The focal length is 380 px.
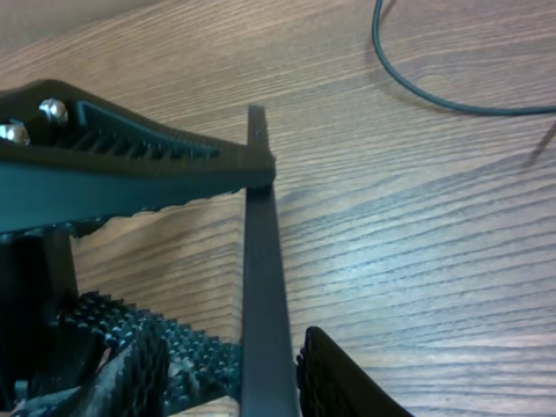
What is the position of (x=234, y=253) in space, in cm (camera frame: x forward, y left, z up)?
(29.0, 3.5, -3.5)

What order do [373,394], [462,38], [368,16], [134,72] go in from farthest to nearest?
1. [134,72]
2. [368,16]
3. [462,38]
4. [373,394]

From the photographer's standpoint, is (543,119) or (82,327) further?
(543,119)

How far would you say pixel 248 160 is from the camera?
0.330 feet

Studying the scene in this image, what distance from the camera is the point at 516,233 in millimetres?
267

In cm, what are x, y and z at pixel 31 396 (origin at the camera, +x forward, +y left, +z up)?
(11.7, 8.2, -6.3)

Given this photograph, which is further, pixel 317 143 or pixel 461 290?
pixel 317 143

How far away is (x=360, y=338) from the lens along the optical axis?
257 mm

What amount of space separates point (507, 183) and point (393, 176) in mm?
76

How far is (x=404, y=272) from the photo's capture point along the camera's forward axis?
0.878ft

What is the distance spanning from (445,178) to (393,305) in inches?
3.95

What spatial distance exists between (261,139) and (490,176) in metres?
0.212

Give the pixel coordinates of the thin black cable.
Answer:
(498, 111)

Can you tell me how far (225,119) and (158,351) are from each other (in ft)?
0.921

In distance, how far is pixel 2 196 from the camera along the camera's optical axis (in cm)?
7.0

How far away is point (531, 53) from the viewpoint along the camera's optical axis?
0.311 m

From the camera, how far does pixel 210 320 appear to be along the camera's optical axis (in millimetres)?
275

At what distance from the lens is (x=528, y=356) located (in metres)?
0.241
